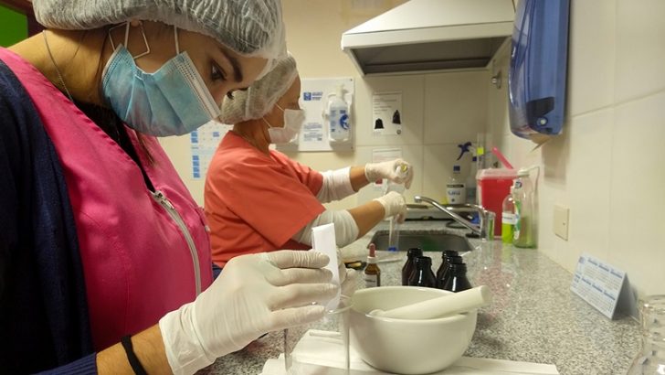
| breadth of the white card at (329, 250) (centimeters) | 2.5 |
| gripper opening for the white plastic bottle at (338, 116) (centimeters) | 6.6 |
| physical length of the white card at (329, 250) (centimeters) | 8.5 |
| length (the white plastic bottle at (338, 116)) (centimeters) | 18.4 |
